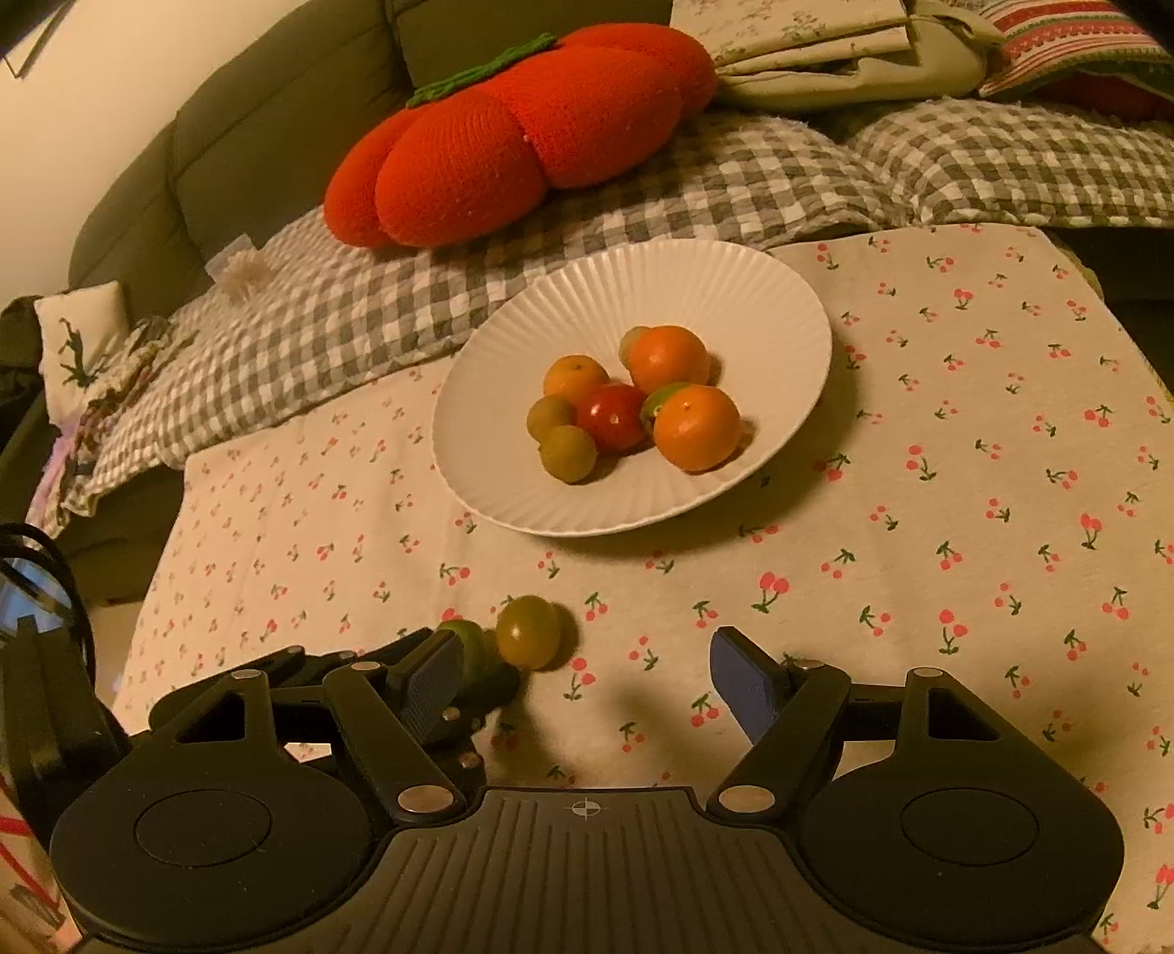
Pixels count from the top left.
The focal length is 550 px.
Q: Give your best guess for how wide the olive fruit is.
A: 1.2 inches
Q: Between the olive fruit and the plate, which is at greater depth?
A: the plate
